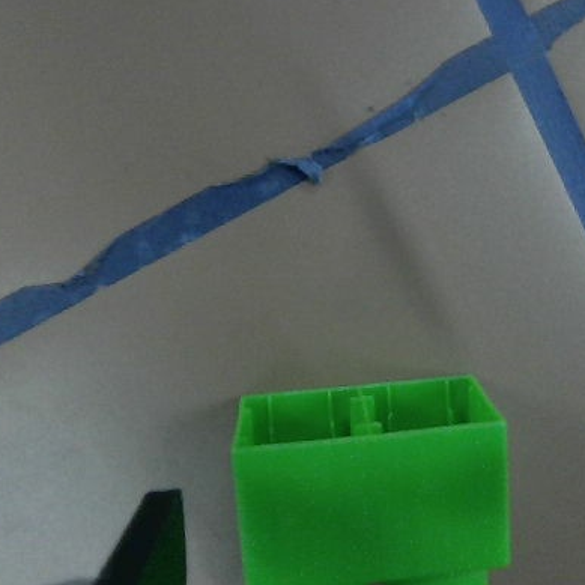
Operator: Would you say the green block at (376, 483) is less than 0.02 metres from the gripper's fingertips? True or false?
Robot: true
